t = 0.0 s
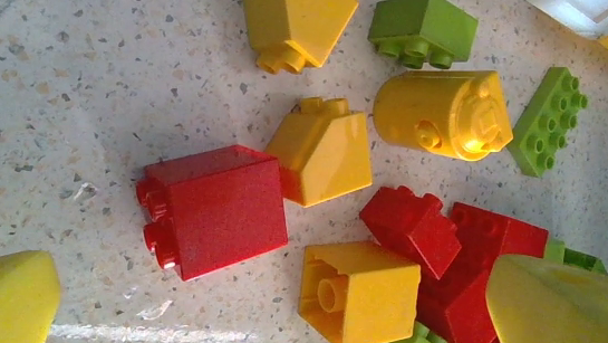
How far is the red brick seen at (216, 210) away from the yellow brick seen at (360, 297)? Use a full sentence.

The 3D distance between the red brick seen at (216, 210) and the yellow brick seen at (360, 297) comes to 2.9 in.

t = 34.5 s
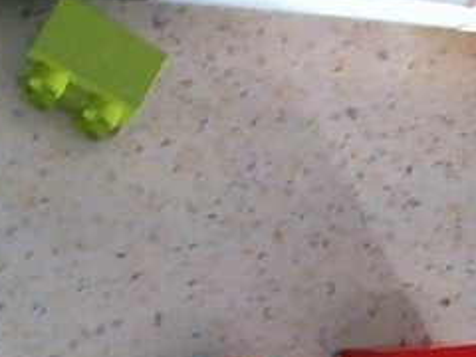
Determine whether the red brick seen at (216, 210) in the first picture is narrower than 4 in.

yep

